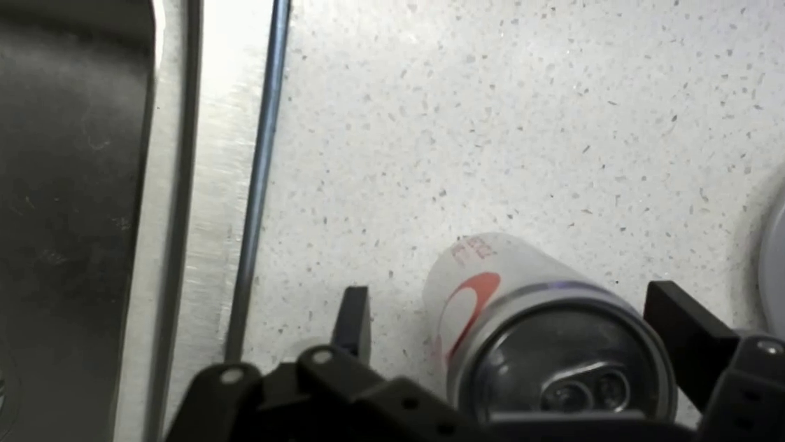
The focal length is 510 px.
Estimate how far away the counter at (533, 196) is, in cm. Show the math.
True span ≈ 22.0 cm
Endpoints: (268, 196), (768, 196)
Span in pixels = 768 − 268 = 500 px
Depth = focal length × true span / span in pixels = 510 × 22.0 / 500 = 22.4 cm
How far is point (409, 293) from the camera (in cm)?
22.6
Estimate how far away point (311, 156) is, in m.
0.214
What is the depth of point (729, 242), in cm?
23.0
